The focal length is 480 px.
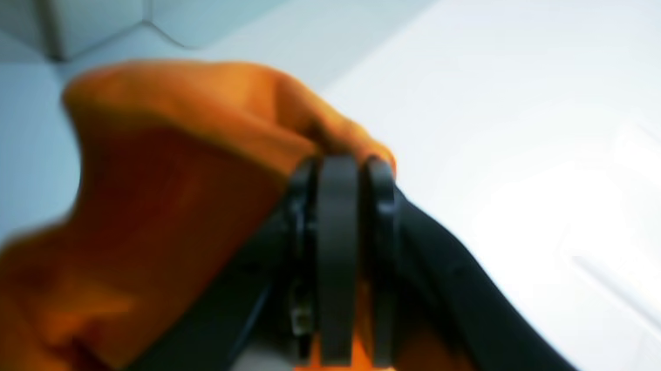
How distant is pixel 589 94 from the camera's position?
65.3 cm

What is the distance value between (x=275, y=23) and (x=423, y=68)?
17.7 centimetres

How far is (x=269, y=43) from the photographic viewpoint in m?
0.53

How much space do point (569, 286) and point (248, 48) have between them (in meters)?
0.41

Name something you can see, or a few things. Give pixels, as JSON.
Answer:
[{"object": "t-shirt", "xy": [142, 225]}]

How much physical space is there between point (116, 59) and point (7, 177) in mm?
146

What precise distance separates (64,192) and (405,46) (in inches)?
15.84

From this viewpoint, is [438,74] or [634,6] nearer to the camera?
[438,74]

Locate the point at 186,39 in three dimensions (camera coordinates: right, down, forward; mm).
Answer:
(-140, -141, 492)

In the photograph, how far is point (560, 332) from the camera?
1.413ft

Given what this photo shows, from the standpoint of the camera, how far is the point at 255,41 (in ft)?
1.70

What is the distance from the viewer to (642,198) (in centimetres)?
56.9

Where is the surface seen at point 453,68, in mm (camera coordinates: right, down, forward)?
(151, -142, 596)

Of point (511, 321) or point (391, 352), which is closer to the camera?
point (511, 321)

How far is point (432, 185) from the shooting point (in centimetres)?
48.4

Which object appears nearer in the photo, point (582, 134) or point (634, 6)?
point (582, 134)

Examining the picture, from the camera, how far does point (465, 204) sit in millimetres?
484

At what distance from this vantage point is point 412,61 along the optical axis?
0.58 meters
